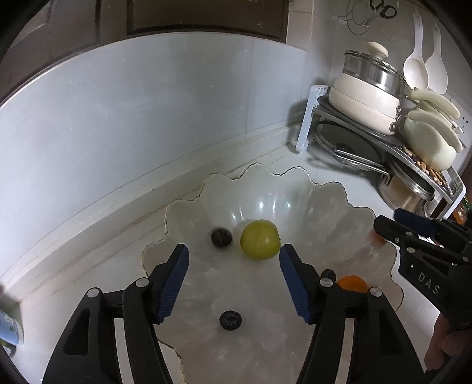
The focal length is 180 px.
Estimate the camera's range to the small yellow fruit at pixel (259,242). Reply in plain English.
Maybe 19.2 cm.
distance camera the orange fruit at pixel (350,283)
Reply in plain English.
Roughly 15.6 cm from the viewpoint.
I need the width of the small yellow fruit at pixel (259,242). Reply in plain English.
Best guess: 4.4 cm.
What's the distance from my viewpoint to the white scalloped bowl? Reply in plain English.
I'd estimate 23.0 cm.
